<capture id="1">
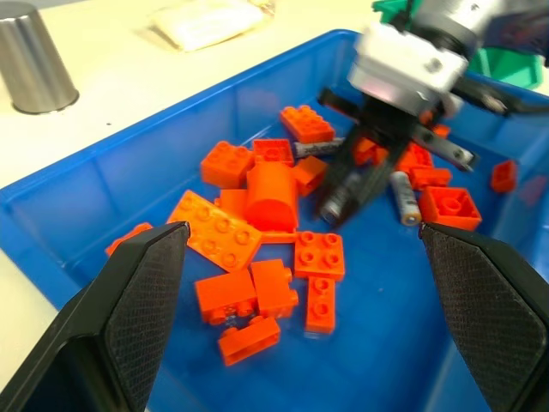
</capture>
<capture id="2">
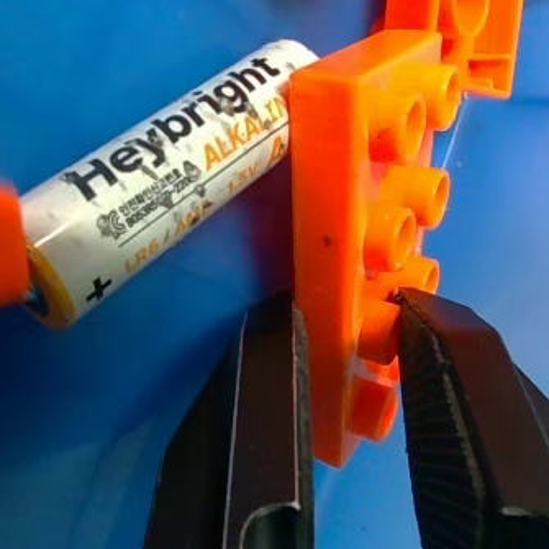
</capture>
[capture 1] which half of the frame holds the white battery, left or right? Right
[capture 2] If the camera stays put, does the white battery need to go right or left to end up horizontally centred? Right
